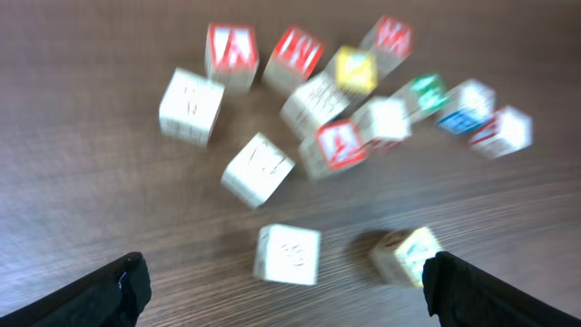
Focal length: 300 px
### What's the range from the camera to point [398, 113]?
About 223 mm.

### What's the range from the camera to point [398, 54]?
About 242 mm.

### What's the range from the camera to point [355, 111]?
About 237 mm.

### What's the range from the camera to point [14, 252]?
About 152 mm.

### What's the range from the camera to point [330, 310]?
About 194 mm.

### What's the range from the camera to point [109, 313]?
About 78 mm.

